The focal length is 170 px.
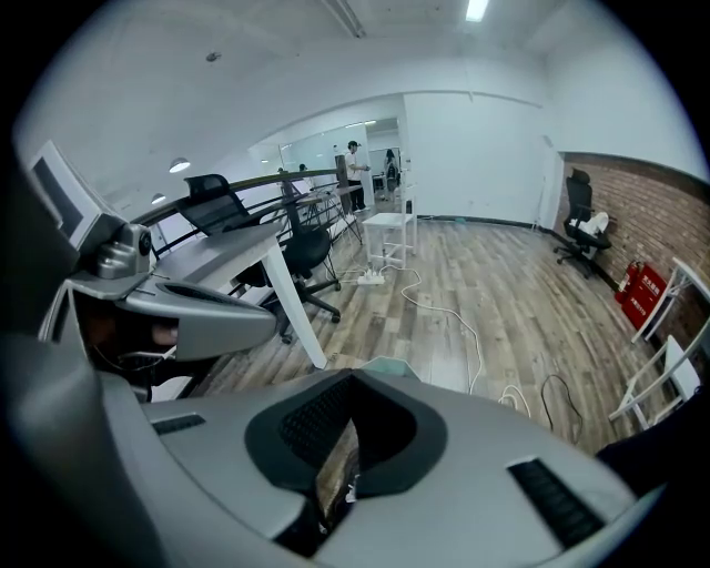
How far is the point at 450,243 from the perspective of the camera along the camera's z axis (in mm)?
1825

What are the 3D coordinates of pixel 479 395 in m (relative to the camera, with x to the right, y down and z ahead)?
(0.571, 0.510, 0.571)

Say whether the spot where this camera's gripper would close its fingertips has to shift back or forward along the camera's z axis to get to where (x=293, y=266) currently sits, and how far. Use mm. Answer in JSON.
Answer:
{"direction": "forward", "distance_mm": 712}

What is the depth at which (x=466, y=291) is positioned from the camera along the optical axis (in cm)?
114.1

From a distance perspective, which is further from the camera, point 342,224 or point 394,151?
point 394,151

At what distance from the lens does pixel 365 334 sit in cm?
98.4

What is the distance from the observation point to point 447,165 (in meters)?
2.082

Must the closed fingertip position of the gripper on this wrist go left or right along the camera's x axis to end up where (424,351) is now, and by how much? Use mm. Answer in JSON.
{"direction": "right", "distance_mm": 384}

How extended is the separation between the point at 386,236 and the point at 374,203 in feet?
8.233

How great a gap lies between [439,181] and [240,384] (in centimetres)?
334.5

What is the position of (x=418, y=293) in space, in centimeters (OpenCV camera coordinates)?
(48.6, 7.6, 121.2)

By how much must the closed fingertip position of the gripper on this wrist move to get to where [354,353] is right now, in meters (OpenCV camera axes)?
(0.010, 0.334, 0.781)

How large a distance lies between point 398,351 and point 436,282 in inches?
28.03

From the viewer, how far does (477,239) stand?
1.849 m

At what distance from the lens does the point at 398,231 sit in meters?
2.376

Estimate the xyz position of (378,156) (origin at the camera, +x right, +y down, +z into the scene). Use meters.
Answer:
(0.712, -3.624, 4.120)

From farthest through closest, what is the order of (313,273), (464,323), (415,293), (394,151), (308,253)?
(394,151), (313,273), (415,293), (464,323), (308,253)

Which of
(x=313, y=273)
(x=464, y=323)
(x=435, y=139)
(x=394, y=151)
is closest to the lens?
(x=464, y=323)

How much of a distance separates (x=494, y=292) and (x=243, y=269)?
1530 millimetres

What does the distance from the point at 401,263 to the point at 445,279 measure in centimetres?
41.4

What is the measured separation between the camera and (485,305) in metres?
0.994

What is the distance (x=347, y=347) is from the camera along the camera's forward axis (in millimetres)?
924

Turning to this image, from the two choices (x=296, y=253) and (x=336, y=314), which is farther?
(x=336, y=314)

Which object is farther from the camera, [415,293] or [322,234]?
[415,293]

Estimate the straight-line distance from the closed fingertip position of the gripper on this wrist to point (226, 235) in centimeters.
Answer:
60.6

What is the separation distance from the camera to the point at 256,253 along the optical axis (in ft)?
1.353

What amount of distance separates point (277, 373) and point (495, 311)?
1.425 meters
